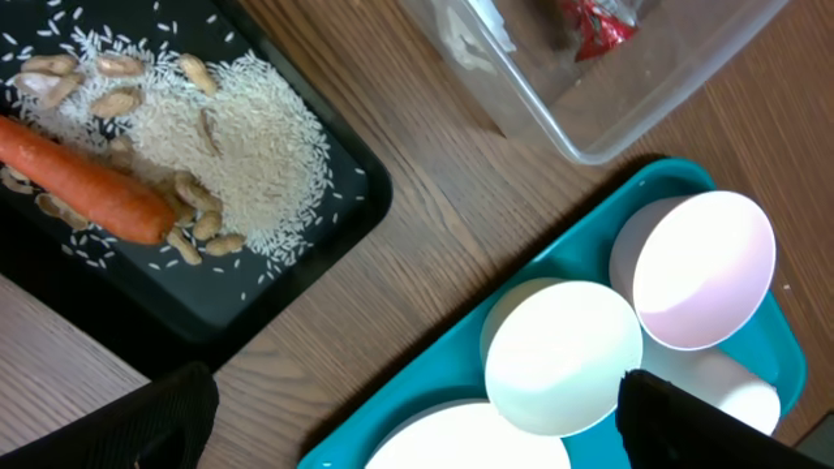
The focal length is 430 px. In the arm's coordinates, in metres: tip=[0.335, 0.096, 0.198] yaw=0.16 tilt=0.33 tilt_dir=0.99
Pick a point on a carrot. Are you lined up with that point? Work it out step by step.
Carrot: pixel (120, 203)
Where the gripper would land: (350, 224)
Error right in the picture ≈ -0.125 m
Error up in the picture ≈ 0.020 m
Picture right, in the arm's axes = (cos(yaw), sin(yaw)) = (cos(0.16), sin(0.16)) = (0.987, 0.159)
Picture up, in the arm's axes = (-sin(yaw), cos(yaw)) = (-0.159, 0.987)
Move = error right × picture right + error up × picture up = -0.125 × (0.987, 0.159) + 0.020 × (-0.159, 0.987) = (-0.127, 0.000) m
Goal = tip + move = (0.335, 0.096) + (-0.127, 0.000) = (0.208, 0.096) m
Distance to move = √((-0.127)² + 0.000²) = 0.127 m
Lined up (within 0.02 m)? 0.127 ≥ 0.02, so no
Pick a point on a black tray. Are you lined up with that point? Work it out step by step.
Black tray: pixel (170, 317)
Where the gripper would land: (350, 224)
Error right in the picture ≈ -0.120 m
Error up in the picture ≈ -0.061 m
Picture right, in the arm's axes = (cos(yaw), sin(yaw)) = (cos(0.16), sin(0.16)) = (0.987, 0.159)
Picture up, in the arm's axes = (-sin(yaw), cos(yaw)) = (-0.159, 0.987)
Move = error right × picture right + error up × picture up = -0.120 × (0.987, 0.159) + (-0.061) × (-0.159, 0.987) = (-0.109, -0.079) m
Goal = tip + move = (0.335, 0.096) + (-0.109, -0.079) = (0.226, 0.017) m
Distance to move = √((-0.109)² + (-0.079)²) = 0.135 m
Lined up (within 0.02 m)? 0.135 ≥ 0.02, so no
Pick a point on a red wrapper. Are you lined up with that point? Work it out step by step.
Red wrapper: pixel (603, 21)
Where the gripper would land: (350, 224)
Error right in the picture ≈ 0.137 m
Error up in the picture ≈ 0.122 m
Picture right, in the arm's axes = (cos(yaw), sin(yaw)) = (cos(0.16), sin(0.16)) = (0.987, 0.159)
Picture up, in the arm's axes = (-sin(yaw), cos(yaw)) = (-0.159, 0.987)
Move = error right × picture right + error up × picture up = 0.137 × (0.987, 0.159) + 0.122 × (-0.159, 0.987) = (0.116, 0.142) m
Goal = tip + move = (0.335, 0.096) + (0.116, 0.142) = (0.451, 0.238) m
Distance to move = √(0.116² + 0.142²) = 0.183 m
Lined up (within 0.02 m)? 0.183 ≥ 0.02, so no
